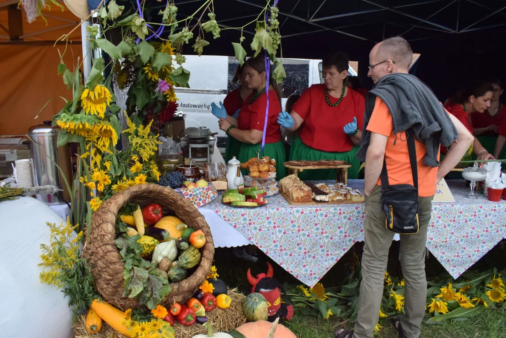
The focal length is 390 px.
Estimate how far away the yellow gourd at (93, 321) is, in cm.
195.2
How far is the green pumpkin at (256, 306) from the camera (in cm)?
219.9
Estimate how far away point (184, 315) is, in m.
1.989
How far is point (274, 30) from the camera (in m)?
2.188
